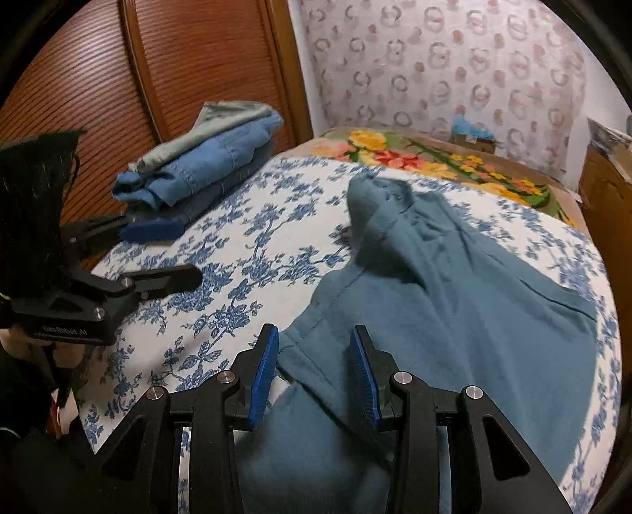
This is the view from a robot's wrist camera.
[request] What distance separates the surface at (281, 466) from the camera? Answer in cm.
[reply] 9 cm
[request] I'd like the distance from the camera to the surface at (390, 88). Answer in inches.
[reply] 58 in
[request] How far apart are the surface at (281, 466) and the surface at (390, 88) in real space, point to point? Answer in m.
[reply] 2.14 m
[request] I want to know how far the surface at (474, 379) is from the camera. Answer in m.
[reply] 0.10 m
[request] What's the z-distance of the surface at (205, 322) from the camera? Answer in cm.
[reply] 16 cm
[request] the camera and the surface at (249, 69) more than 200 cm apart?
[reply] No
